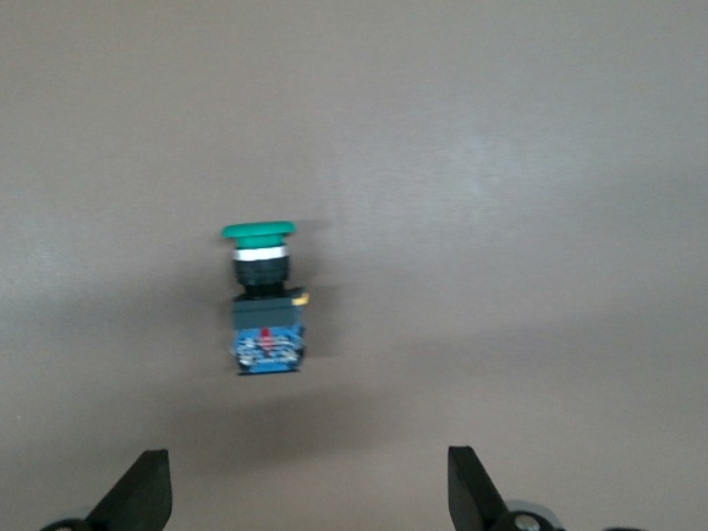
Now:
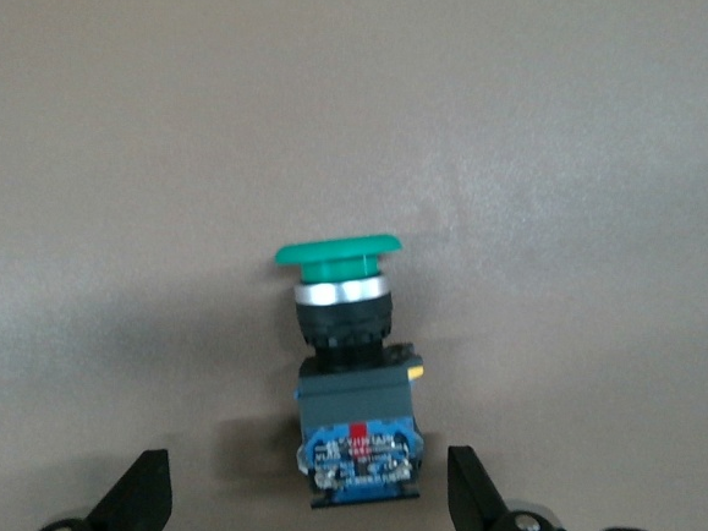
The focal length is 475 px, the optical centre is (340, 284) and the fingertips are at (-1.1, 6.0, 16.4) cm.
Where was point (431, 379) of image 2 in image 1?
[317, 309]
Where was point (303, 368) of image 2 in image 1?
[236, 298]
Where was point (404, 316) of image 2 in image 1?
[300, 270]
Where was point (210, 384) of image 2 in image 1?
[183, 307]
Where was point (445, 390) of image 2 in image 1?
[326, 316]
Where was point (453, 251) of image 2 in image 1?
[333, 232]
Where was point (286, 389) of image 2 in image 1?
[229, 312]
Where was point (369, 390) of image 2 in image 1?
[272, 310]
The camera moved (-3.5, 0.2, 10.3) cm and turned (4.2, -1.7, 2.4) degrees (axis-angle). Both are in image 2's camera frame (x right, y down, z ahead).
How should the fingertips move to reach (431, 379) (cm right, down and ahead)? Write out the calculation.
Same point in image 1: (317, 309)
Lens distortion: small
Without the rotation = (317, 309) rotated by (-4.2, 1.7, -2.4) degrees = (333, 345)
Disparity in x = 333 - 431 = -98 px
Pixels from centre = 333 - 340 = -7 px
Depth = (focal length * move right - pixels from centre * move ahead) / disparity = (475 * (-3.5) - (-7) * 10.3) / (-98) = (-1662.5 - (-72.1)) / (-98) = -1590.4 / (-98) = 16.2 cm
Right of the camera = (x - centre x) * depth / focal length = (431 - 340) * 16.2 / 475 = 3.1 cm
Down from the camera = (y - centre y) * depth / focal length = (379 - 284) * 16.2 / 475 = 3.2 cm
Offset = (right, down, depth) - fingertips = (3.1, 3.2, 16.2) - (-1.1, 6.0, 16.4) = (4.2, -2.8, -0.2) cm
Between the fingers? no
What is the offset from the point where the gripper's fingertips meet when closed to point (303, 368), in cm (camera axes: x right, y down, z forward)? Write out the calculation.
Same point in image 1: (236, 298)
Lens distortion: small
Without the rotation = (236, 298) rotated by (-4.2, 1.7, -2.4) degrees = (252, 337)
Disparity in x = 252 - 303 = -51 px
Pixels from centre = 252 - 340 = -88 px
Depth = (focal length * move right - pixels from centre * move ahead) / disparity = (475 * (-3.5) - (-88) * 10.3) / (-51) = (-1662.5 - (-906.4)) / (-51) = -756.1 / (-51) = 14.8 cm
Right of the camera = (x - centre x) * depth / focal length = (303 - 340) * 14.8 / 475 = -1.2 cm
Down from the camera = (y - centre y) * depth / focal length = (368 - 284) * 14.8 / 475 = 2.6 cm
Offset = (right, down, depth) - fingertips = (-1.2, 2.6, 14.8) - (-1.1, 6.0, 16.4) = (-0.1, -3.4, -1.6) cm
Between the fingers? no
